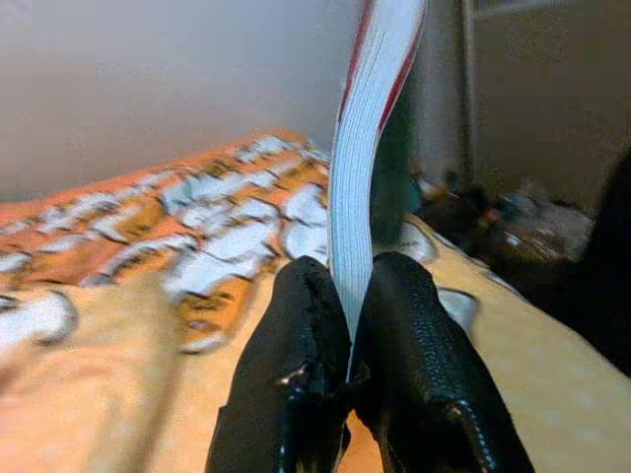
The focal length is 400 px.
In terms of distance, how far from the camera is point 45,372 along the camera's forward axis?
1.125 feet

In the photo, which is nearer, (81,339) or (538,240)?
(81,339)

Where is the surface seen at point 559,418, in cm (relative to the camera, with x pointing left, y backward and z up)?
(-17.1, -27.7, -12.8)

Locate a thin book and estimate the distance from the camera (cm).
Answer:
[366, 127], 8.3 cm

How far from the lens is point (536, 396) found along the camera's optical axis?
0.961ft

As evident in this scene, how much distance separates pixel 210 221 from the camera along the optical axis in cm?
70.1

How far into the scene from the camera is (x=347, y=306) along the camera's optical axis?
0.266 ft

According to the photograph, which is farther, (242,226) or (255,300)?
(242,226)

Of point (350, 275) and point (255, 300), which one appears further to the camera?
point (255, 300)

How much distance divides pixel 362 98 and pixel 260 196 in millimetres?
684

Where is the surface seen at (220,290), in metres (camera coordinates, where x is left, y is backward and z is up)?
(0.115, -0.489, -0.068)

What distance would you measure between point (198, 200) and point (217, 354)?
0.489 m

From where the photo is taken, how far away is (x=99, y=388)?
32.8 centimetres

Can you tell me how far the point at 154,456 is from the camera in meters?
0.295

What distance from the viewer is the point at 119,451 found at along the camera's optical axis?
0.285 m

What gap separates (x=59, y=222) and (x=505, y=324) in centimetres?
94.3

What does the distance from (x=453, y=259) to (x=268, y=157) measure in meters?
0.622

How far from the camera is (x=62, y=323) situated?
0.421 metres
